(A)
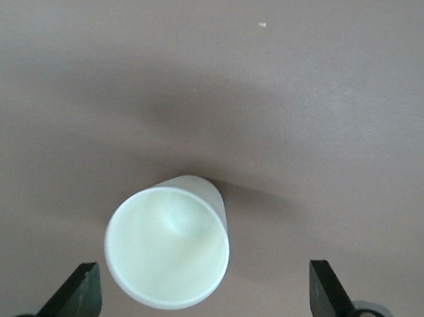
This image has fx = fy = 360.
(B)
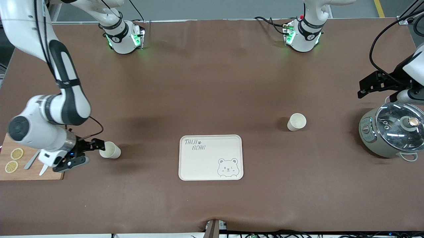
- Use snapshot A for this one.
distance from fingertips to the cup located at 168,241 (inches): 4.6
